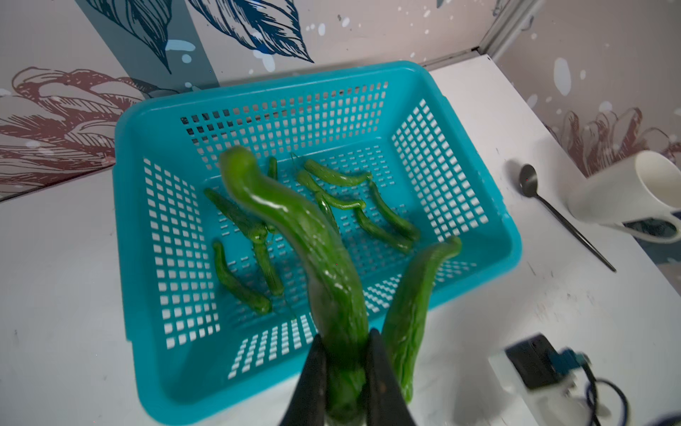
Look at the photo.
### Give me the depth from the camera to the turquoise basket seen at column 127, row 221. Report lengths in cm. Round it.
About 19 cm.

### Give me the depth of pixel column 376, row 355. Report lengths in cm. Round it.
About 8 cm.

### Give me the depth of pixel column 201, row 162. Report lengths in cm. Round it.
About 29 cm.

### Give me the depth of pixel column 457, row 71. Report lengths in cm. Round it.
About 47 cm.

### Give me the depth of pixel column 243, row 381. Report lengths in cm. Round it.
About 17 cm.

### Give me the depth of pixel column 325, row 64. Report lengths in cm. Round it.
About 37 cm.

